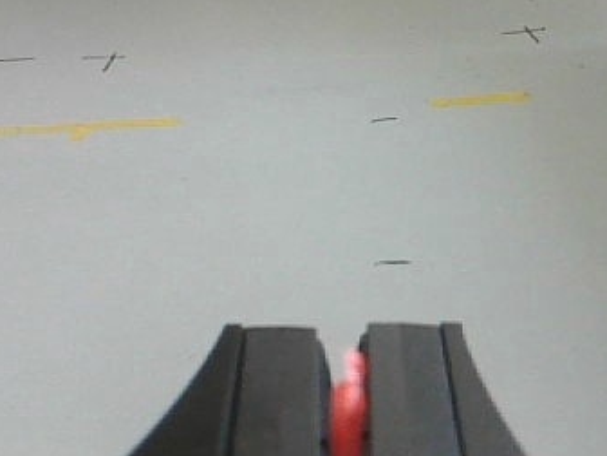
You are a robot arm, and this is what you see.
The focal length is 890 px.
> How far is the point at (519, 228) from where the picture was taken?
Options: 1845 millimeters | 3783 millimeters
1845 millimeters
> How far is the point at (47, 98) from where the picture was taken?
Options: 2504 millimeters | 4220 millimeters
2504 millimeters
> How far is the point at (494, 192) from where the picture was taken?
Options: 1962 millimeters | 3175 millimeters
1962 millimeters
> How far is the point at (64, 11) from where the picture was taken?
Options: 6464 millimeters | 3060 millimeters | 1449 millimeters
3060 millimeters
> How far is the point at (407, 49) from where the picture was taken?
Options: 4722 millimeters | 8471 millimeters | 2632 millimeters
2632 millimeters
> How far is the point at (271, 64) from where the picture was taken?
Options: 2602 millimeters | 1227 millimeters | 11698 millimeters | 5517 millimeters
2602 millimeters
